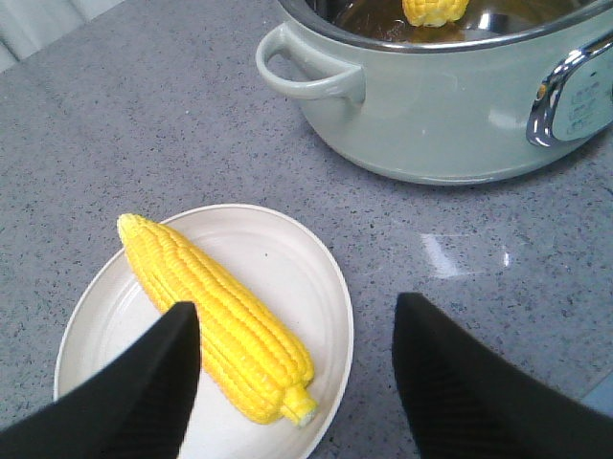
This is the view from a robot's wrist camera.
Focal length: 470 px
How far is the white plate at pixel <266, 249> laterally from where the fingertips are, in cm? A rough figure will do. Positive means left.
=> 2
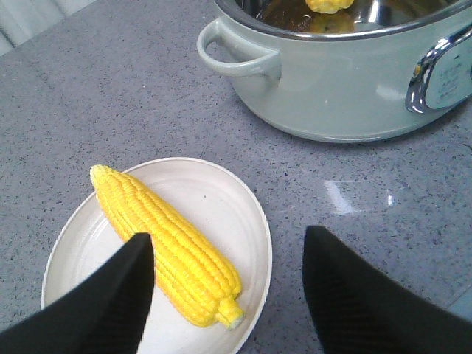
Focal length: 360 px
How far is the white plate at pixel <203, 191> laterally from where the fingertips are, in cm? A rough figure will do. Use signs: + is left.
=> 2
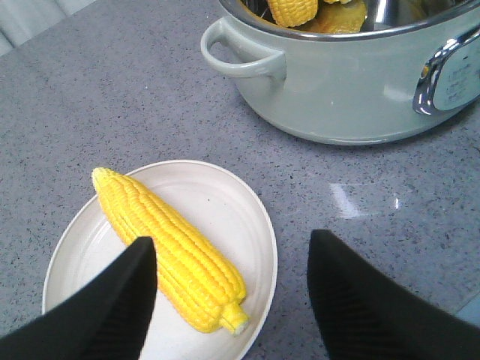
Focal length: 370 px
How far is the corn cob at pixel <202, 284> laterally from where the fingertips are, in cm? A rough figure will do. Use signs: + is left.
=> 2
